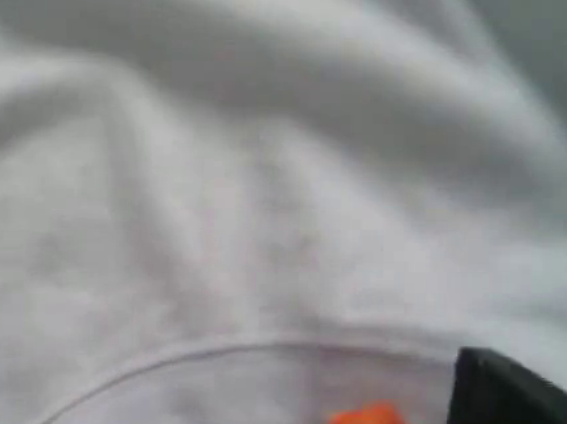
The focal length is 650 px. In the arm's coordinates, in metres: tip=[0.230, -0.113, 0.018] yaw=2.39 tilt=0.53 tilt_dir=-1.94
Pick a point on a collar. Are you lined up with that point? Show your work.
Collar: at (206, 371)
Where the gripper would land: (231, 374)
Offset right in the image ≈ -0.006 m
Offset up in the image ≈ 0.000 m
Image right, in the arm's axes = (cos(yaw), sin(yaw)) = (cos(2.39), sin(2.39)) = (-0.731, 0.683)
Image up, in the arm's axes = (-sin(yaw), cos(yaw)) = (-0.683, -0.731)
Move = offset right * image right + offset up * image up = -0.006 * (-0.731, 0.683) + 0.000 * (-0.683, -0.731) = (0.004, -0.004) m
Goal = tip + move = (0.230, -0.113) + (0.004, -0.004) = (0.234, -0.117) m
Length of the move = sqrt(0.004^2 + (-0.004)^2) = 0.006 m
Lined up (within 0.02 m)? 0.006 < 0.02, so yes
